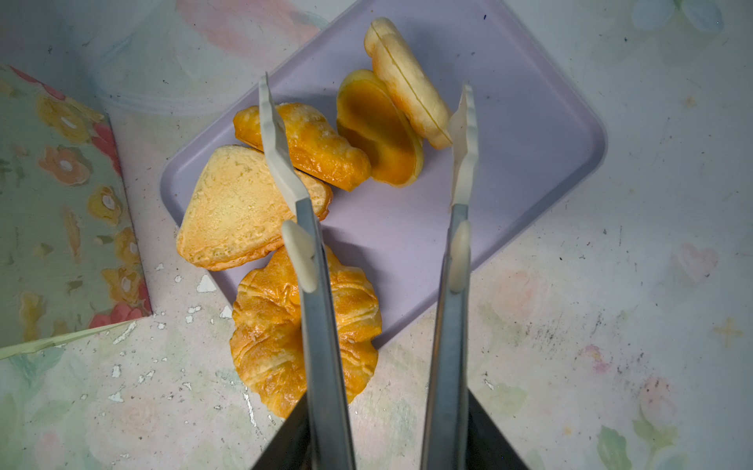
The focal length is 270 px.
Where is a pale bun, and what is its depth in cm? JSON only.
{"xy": [407, 80], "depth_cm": 17.5}
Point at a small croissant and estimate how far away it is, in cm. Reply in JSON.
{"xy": [303, 146], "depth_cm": 20.1}
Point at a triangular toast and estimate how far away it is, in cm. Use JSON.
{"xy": [236, 207], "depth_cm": 22.5}
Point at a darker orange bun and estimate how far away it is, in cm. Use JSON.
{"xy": [378, 130], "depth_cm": 21.7}
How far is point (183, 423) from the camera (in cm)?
26.7
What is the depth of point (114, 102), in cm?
28.6
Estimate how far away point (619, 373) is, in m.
0.251
